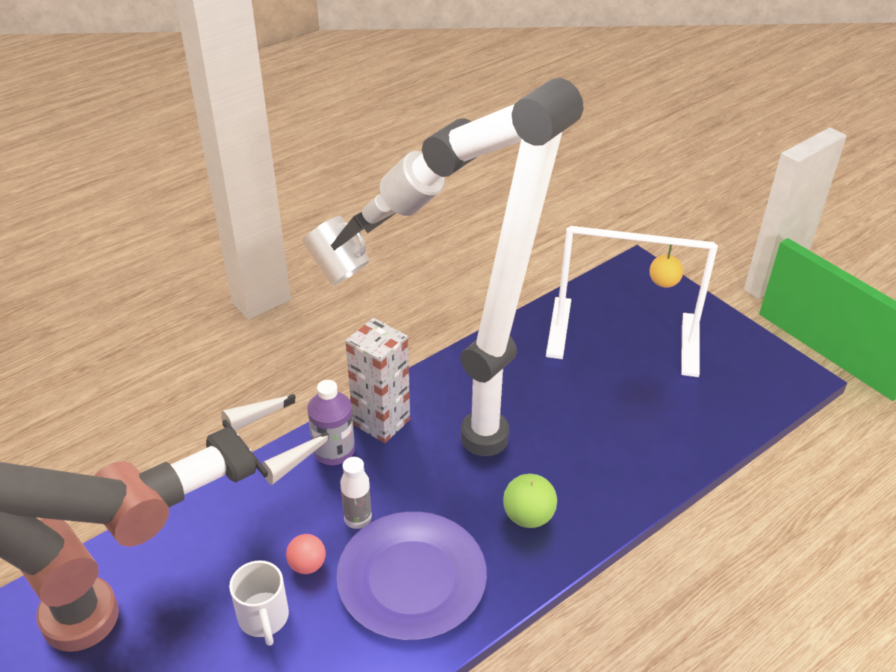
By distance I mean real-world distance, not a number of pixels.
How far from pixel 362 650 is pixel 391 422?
1.291 feet

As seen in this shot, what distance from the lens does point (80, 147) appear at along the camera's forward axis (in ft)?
11.731

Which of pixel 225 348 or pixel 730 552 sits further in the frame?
pixel 225 348

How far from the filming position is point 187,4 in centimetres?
226.4

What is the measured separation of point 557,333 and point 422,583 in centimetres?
58.2

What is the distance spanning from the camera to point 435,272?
3.060 m

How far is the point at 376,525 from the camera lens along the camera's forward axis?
1494 mm

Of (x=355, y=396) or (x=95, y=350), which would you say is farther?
(x=95, y=350)

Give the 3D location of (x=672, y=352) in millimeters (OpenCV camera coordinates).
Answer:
(410, 29, 1800)

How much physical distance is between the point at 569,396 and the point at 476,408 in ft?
0.730

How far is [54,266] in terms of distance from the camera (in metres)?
3.071

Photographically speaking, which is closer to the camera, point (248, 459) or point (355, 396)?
point (248, 459)

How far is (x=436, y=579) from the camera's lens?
1.437 meters

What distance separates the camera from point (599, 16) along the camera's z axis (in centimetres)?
429.8

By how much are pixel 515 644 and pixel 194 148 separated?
224.7 centimetres

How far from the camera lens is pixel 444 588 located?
1.425 metres

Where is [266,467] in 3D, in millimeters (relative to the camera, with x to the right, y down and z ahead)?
(-260, 187, 1410)
